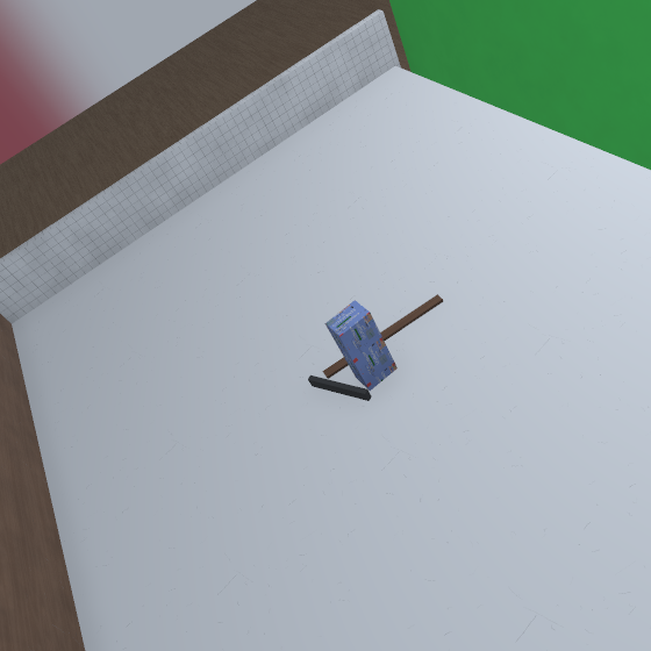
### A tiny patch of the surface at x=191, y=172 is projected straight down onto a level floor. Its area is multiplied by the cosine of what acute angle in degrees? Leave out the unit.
90

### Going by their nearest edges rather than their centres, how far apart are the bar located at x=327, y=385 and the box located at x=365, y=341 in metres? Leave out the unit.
0.007

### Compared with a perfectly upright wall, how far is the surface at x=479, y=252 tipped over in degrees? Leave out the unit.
90

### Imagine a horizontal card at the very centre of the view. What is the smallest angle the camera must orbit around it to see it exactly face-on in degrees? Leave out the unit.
47

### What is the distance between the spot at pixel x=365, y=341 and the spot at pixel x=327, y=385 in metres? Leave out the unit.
0.106

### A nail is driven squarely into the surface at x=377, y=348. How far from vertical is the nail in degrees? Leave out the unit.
90

